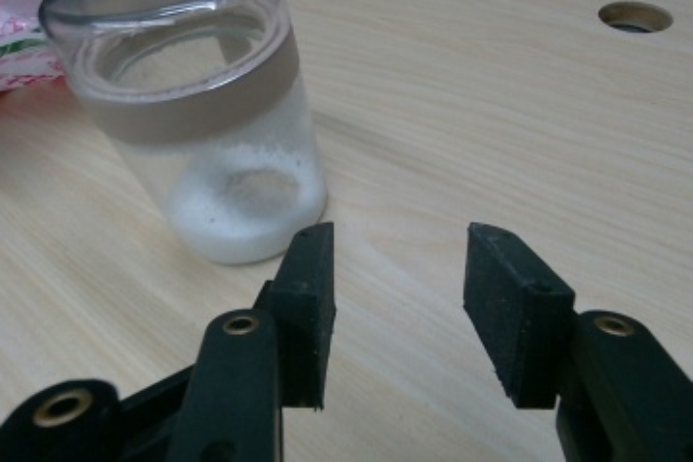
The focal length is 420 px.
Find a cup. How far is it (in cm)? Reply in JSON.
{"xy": [201, 86], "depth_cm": 13.5}
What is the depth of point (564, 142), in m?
0.23
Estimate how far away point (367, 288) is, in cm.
18.5
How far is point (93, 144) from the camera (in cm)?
26.6
